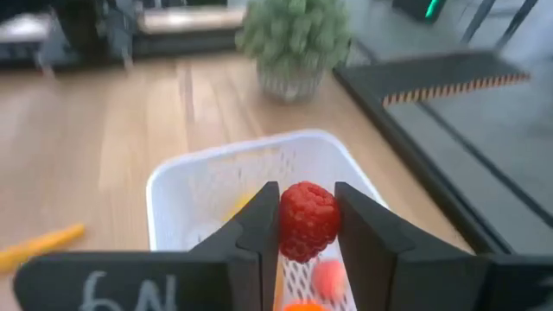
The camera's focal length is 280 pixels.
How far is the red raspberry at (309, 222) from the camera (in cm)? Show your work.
Real size ≈ 2.6 cm
Edge pixels: (309, 182), (309, 258)
Apparent size = 258 - 182 = 76 px
Distance = focal length * real size / apparent size = 280 * 2.6 / 76 = 9.6 cm
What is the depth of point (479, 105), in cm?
201.1
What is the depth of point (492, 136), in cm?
180.3
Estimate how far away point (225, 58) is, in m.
0.475
